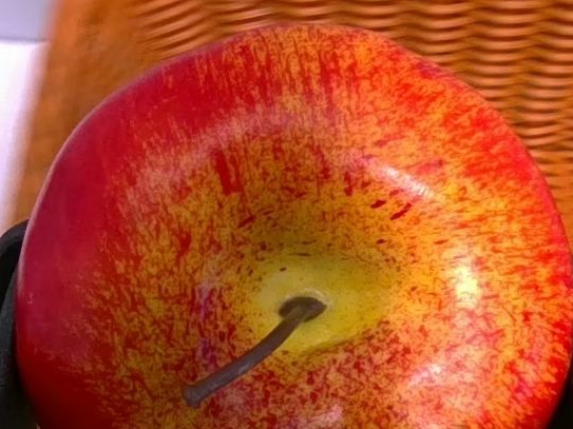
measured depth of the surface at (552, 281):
82 mm.
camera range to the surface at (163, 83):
78 mm.
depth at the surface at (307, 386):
74 mm.
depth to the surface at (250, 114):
75 mm.
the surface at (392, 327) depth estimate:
75 mm.
